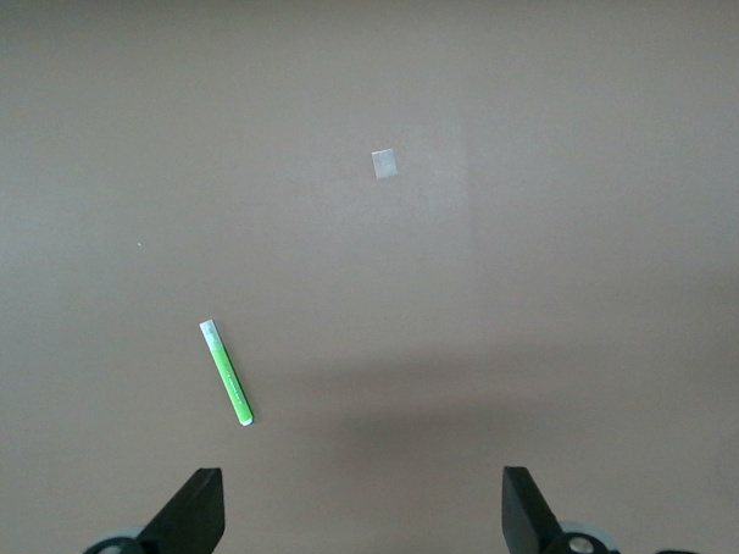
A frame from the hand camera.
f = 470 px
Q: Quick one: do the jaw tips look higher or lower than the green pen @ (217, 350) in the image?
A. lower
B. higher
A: A. lower
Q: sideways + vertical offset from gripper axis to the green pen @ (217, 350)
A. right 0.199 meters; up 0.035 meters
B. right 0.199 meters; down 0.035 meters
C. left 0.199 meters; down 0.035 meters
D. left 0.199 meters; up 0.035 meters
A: C. left 0.199 meters; down 0.035 meters
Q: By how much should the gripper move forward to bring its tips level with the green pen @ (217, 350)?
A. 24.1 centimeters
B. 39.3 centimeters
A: B. 39.3 centimeters
